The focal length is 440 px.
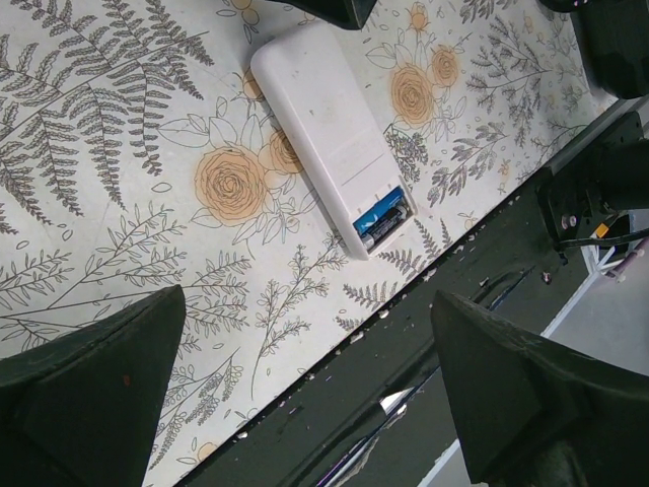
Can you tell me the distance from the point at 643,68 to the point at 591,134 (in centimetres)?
6.7

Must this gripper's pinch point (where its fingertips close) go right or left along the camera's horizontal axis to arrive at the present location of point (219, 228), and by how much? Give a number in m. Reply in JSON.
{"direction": "left", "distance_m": 0.049}

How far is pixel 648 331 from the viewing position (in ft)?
1.648

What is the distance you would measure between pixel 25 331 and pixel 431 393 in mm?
247

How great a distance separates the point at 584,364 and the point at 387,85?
237 millimetres

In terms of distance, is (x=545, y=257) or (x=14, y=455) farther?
(x=545, y=257)

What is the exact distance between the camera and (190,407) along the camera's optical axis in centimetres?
21.5

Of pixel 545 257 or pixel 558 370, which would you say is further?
pixel 545 257

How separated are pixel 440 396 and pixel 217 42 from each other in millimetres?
267

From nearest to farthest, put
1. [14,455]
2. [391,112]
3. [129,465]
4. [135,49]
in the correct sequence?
[14,455] → [129,465] → [135,49] → [391,112]

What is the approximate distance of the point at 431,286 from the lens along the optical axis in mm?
308

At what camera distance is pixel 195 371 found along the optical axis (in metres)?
0.216

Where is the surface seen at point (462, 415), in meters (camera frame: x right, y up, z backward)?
(0.038, -0.047, -0.120)

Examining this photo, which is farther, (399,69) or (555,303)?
(555,303)

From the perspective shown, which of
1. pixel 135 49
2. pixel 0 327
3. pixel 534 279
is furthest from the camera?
pixel 534 279

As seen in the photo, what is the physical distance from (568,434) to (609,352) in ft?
1.526

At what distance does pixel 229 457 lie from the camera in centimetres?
22.6

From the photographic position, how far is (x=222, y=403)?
224mm

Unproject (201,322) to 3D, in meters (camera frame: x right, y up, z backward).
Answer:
(-0.062, -0.040, -0.218)

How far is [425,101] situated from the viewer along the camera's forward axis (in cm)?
30.5

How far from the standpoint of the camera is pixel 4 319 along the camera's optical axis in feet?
0.566

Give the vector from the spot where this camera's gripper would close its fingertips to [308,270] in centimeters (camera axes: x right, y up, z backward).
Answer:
(-0.4, 0.5, -10.4)

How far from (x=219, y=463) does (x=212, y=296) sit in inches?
3.42

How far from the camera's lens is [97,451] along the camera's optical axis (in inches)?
3.49

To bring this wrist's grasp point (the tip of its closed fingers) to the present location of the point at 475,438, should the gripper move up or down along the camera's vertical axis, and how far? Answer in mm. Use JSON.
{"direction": "down", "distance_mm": 30}

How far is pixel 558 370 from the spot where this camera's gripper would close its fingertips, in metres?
0.084

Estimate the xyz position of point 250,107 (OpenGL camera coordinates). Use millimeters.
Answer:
(-39, 73, -232)
